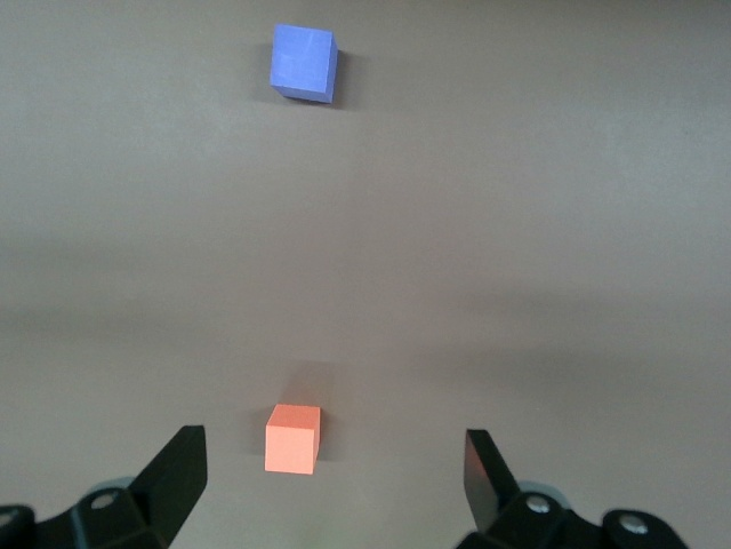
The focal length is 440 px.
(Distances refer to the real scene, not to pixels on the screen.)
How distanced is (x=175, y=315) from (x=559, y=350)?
0.502 m

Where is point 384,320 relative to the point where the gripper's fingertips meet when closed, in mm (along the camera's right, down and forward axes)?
(31, -3, 406)

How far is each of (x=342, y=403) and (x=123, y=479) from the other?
33.7cm

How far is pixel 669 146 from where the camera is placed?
20.44 inches

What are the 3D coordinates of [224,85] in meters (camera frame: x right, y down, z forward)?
(-0.169, -0.223, 0.514)

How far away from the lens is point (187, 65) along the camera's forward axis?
511 mm

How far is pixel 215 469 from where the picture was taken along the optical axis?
62.0cm

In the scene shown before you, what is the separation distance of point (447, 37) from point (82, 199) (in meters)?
0.480

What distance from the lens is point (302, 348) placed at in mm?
580

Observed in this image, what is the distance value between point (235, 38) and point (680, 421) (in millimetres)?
746

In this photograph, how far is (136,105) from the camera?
0.520 metres

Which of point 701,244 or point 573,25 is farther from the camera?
point 701,244

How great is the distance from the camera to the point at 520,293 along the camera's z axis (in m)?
0.559

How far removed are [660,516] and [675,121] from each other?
535 mm

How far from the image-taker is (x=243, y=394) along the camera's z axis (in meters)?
0.595

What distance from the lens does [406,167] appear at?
53.0cm

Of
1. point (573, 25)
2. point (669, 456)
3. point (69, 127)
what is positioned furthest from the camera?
point (669, 456)

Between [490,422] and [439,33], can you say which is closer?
[439,33]

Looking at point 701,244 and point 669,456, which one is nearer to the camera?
point 701,244

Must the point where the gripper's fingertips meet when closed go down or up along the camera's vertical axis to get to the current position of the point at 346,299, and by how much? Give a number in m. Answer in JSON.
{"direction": "up", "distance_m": 0.031}

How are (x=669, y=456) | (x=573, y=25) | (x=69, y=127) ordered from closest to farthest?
(x=573, y=25)
(x=69, y=127)
(x=669, y=456)

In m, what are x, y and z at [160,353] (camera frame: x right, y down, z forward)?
(-0.277, 0.103, 0.585)

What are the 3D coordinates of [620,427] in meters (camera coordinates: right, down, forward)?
(0.342, 0.205, 0.594)

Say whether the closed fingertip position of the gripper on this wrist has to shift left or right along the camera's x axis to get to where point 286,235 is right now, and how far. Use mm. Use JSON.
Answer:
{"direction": "left", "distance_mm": 91}

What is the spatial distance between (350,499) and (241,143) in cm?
50.1

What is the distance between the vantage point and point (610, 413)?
0.591 metres

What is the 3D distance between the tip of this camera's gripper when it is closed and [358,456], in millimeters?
487
